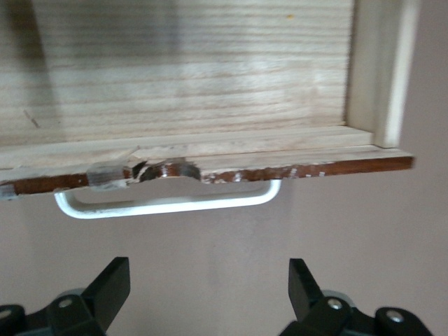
Looking at this wrist-camera photo, should the end effector go up or down to be pointed right at the white handle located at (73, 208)?
[1] up
[2] down
[1]
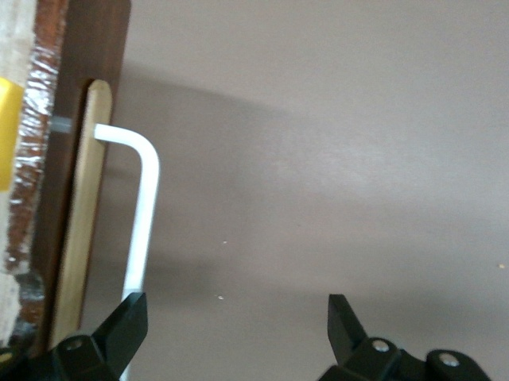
Looking at this wrist-camera photo, should the end effector go up or down to be pointed right at the yellow block?
[1] up
[2] down
[1]
